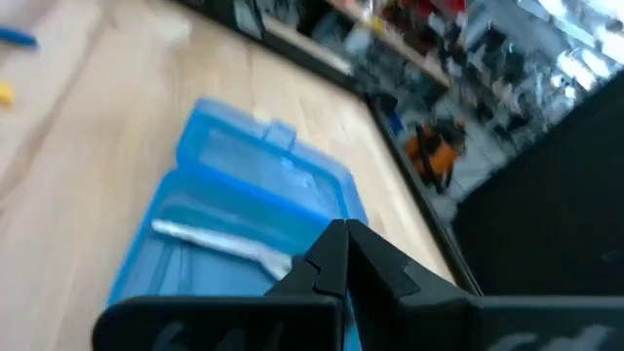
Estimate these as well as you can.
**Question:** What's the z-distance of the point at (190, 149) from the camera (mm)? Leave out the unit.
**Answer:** 303

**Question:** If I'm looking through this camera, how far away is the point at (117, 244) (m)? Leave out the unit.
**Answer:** 0.224

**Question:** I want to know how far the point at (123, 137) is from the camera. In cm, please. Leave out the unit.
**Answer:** 28.6

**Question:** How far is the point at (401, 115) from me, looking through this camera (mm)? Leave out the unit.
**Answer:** 3476

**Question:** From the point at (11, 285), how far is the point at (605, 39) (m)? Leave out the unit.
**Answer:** 5.413

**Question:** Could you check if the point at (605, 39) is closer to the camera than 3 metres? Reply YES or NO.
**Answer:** NO

